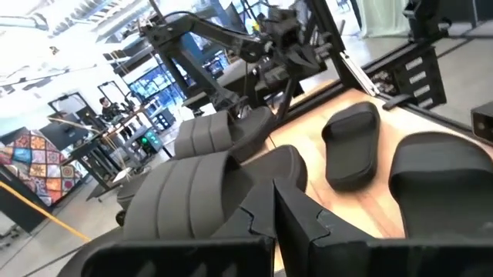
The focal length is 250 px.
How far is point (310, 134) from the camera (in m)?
0.623
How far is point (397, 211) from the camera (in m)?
0.322
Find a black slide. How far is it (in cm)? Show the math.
Position in the image: (351, 129)
Edge pixels: (326, 146), (377, 146)
Size in pixels = 377 - 326 = 51 px
Real size: about 9.2 cm
Distance = focal length * real size / size in pixels = 250 * 9.2 / 51 = 45.1 cm
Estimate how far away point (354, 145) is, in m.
0.440
